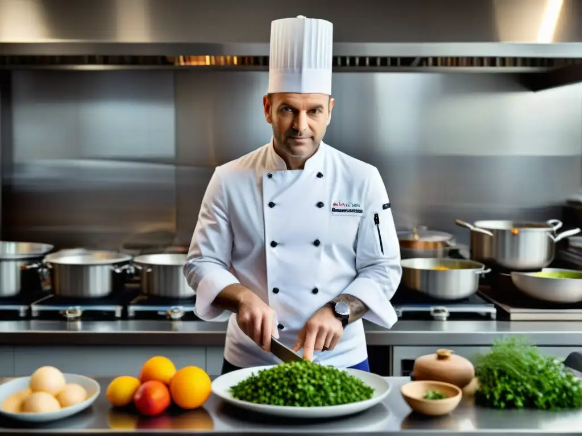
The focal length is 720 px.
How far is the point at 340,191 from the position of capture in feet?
7.19

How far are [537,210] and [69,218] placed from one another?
7.48ft

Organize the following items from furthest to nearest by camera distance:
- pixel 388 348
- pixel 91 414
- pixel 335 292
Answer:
pixel 388 348, pixel 335 292, pixel 91 414

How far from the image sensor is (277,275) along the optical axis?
214 centimetres

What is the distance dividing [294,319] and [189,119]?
1603 millimetres

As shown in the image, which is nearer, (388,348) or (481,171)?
(388,348)

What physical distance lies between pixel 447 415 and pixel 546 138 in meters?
2.29

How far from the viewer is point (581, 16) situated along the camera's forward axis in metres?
3.21

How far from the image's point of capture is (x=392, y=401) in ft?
5.25

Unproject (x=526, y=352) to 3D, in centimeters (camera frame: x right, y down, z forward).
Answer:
(52, 30, 159)

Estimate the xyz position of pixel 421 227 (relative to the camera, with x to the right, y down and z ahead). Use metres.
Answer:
(0.63, 0.05, 3.49)

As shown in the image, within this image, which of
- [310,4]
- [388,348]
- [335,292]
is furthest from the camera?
[310,4]

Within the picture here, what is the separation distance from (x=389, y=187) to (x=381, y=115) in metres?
0.35

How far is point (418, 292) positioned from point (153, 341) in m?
1.04

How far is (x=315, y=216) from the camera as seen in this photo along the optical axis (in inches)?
85.5

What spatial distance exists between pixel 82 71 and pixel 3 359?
1.46 m

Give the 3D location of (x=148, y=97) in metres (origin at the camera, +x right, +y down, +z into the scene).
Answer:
(-0.68, -0.58, 3.45)

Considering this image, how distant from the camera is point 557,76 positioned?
10.6 feet

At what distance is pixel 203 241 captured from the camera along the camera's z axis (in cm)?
212

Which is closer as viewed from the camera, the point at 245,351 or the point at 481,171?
the point at 245,351

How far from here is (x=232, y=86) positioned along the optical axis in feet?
11.3

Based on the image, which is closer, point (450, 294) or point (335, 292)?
point (335, 292)

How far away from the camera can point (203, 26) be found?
10.2ft
